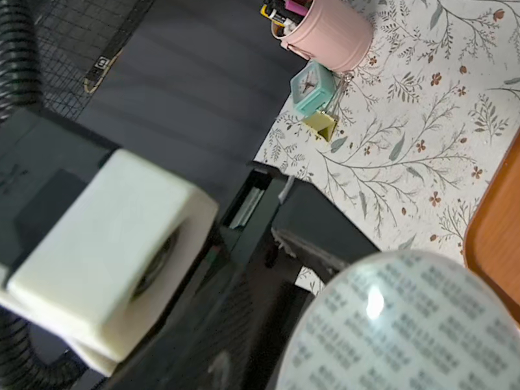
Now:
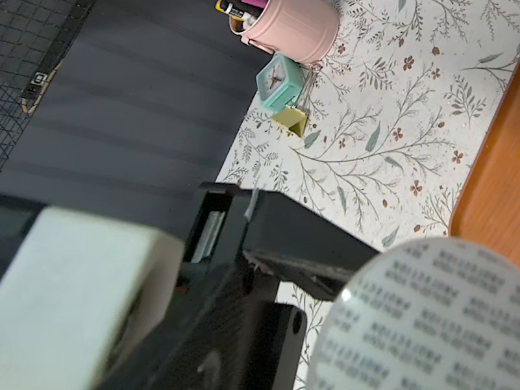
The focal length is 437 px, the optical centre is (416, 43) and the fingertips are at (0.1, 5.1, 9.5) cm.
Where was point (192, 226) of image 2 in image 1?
[235, 196]
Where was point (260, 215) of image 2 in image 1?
[291, 200]
